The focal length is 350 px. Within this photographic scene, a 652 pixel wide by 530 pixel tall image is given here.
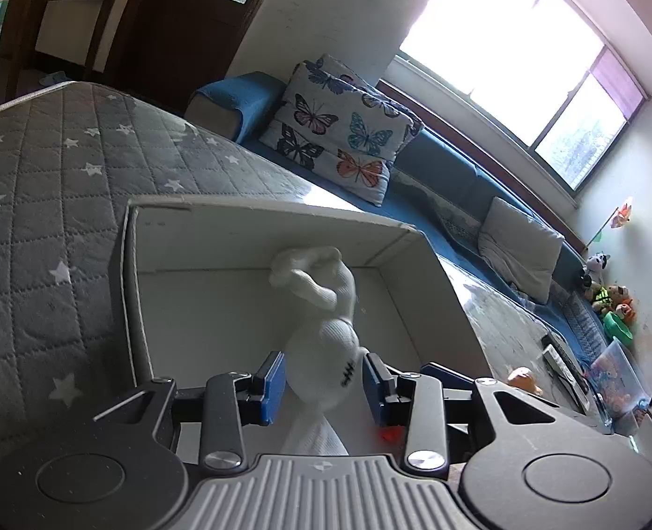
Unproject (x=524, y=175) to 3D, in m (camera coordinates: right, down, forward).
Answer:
(1.602, -0.739, 2.424)

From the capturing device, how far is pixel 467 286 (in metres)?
0.575

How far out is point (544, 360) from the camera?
21.58 inches

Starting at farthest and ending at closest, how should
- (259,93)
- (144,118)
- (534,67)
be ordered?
(534,67), (259,93), (144,118)

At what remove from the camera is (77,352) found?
0.183 metres

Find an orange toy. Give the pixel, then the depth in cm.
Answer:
(526, 380), 38.0 cm

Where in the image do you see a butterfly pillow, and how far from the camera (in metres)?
(341, 130), 1.478 metres

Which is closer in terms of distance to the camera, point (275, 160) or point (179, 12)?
point (275, 160)

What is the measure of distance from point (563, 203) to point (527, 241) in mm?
1177

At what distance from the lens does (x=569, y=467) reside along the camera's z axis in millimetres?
48

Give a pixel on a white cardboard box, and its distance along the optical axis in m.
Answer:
(276, 214), 0.213 m

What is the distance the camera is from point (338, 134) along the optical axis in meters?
1.480

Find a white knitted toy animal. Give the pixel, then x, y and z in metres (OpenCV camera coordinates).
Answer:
(322, 322), at (-0.002, 0.035, 0.214)

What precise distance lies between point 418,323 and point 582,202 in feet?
10.060

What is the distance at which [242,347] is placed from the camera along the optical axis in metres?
0.221

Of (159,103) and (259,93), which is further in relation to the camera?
(159,103)

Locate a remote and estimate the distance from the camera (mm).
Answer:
(558, 362), 534 mm

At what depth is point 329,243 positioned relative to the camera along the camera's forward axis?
28.0cm

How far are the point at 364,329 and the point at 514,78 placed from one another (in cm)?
278.1

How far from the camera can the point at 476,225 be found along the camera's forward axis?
1915 millimetres

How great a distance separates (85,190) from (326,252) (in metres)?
0.256

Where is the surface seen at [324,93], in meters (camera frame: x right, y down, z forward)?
(-0.005, -0.774, 1.438)
